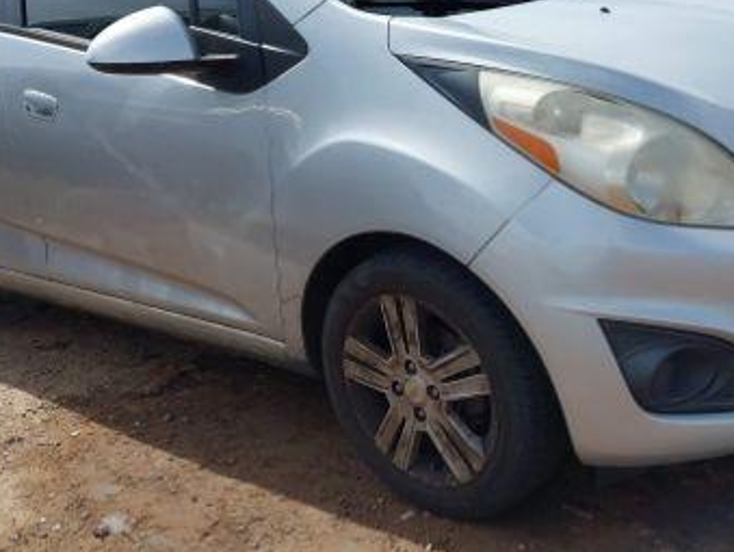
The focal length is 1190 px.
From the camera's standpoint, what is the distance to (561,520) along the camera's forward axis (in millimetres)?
2994

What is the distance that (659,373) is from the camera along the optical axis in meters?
2.57

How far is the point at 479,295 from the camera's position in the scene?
2688 mm

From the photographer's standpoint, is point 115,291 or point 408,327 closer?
point 408,327

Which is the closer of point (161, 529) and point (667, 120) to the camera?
point (667, 120)

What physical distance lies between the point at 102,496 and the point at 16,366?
1210mm

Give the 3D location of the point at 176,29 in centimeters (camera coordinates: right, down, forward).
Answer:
(-49, -63, 304)

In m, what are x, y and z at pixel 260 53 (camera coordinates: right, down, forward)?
(-0.27, -0.58, 3.05)

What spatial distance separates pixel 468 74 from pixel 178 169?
3.14ft

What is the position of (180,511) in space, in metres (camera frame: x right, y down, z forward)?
(-0.50, 0.64, 3.29)

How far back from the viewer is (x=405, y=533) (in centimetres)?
303

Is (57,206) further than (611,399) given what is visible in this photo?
Yes

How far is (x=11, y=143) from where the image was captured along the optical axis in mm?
3837

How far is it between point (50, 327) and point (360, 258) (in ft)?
7.38

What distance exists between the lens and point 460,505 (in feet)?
9.68

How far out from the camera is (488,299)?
8.80ft

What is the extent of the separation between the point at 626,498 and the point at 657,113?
3.42 feet

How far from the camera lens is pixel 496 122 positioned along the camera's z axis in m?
2.64

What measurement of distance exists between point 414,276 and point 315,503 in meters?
0.81

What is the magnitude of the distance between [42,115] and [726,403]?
7.27 feet

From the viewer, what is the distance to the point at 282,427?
3695 millimetres
